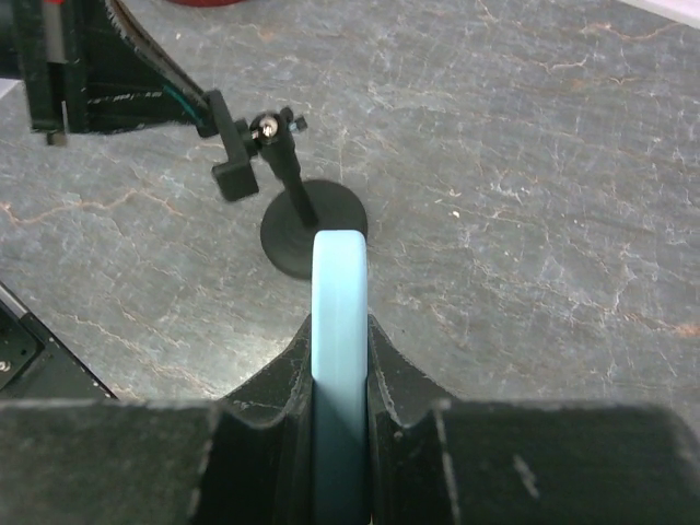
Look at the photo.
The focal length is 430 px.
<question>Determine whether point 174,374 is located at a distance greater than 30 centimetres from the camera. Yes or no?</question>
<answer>Yes</answer>
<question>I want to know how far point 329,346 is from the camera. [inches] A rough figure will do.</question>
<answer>About 4 inches</answer>
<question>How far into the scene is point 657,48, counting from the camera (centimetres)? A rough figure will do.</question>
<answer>About 48 centimetres</answer>
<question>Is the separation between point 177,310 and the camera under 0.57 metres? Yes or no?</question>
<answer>Yes</answer>
